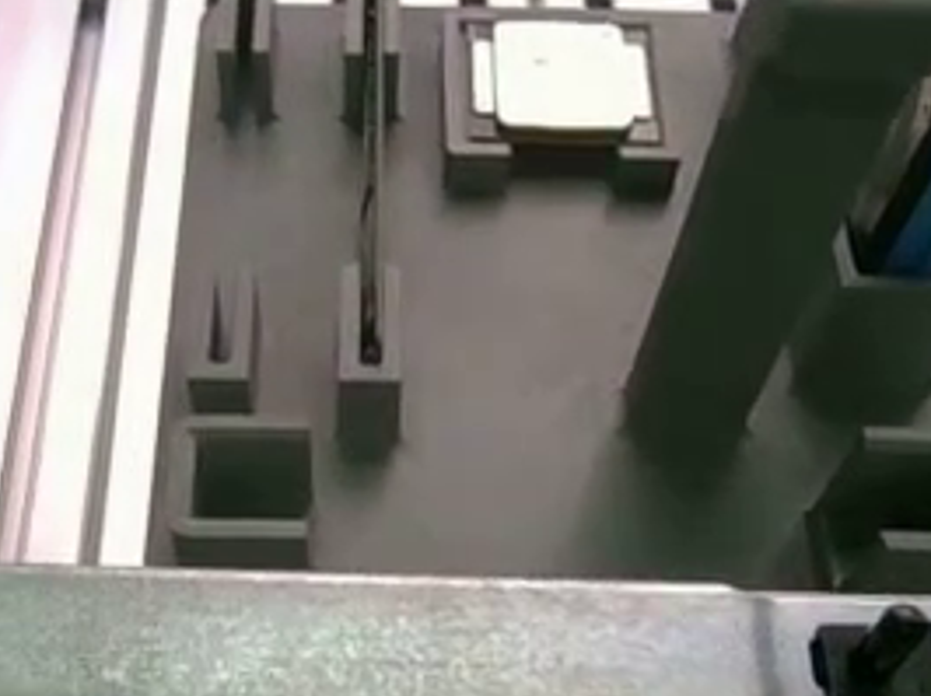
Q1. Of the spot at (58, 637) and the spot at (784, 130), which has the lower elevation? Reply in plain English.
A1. The spot at (784, 130) is lower.

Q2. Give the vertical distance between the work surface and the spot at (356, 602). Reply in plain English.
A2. It's 17.1 cm up.

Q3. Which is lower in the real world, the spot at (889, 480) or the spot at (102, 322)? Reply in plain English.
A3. It's the spot at (102, 322).

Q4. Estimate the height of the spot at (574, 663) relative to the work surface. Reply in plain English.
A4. It's 17.1 cm up.

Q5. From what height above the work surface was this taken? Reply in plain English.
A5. The camera is at 29.8 cm.

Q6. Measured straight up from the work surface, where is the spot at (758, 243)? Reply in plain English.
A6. Its height is 8.0 cm.

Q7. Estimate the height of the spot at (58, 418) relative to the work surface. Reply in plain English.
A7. Its height is 0.0 cm.

